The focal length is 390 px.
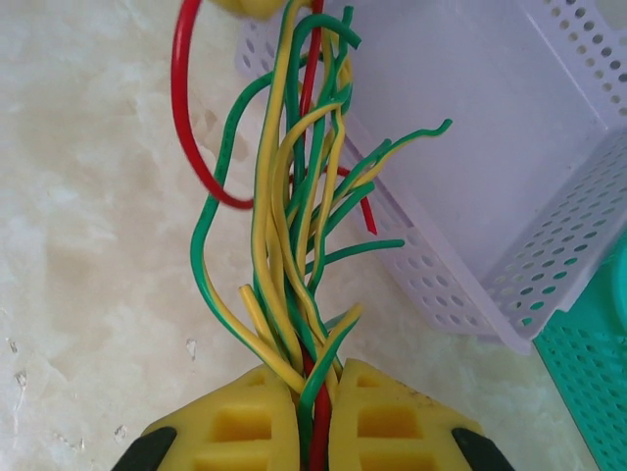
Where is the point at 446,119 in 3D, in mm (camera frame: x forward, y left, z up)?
(320, -110, 100)

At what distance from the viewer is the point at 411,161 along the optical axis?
11.73 inches

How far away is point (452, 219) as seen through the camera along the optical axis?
30.0 centimetres

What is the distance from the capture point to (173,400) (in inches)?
8.25

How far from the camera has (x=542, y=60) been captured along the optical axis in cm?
38.0

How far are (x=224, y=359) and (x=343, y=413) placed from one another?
17.0cm

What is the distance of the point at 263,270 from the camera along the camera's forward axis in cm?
8.4

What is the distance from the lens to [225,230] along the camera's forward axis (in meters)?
0.239

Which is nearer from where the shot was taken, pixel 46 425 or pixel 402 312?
pixel 46 425

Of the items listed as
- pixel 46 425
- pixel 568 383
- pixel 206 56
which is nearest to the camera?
pixel 46 425

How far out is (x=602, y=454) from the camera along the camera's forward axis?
0.290 meters

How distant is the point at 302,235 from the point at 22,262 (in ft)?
0.594

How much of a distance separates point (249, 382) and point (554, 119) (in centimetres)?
40.7

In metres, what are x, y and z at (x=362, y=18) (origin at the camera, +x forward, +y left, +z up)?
(0.309, -0.040, 0.179)

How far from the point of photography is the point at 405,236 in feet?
0.725

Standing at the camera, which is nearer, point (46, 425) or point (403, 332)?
point (46, 425)

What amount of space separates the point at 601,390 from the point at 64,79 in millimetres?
391

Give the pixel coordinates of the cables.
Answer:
(295, 227)
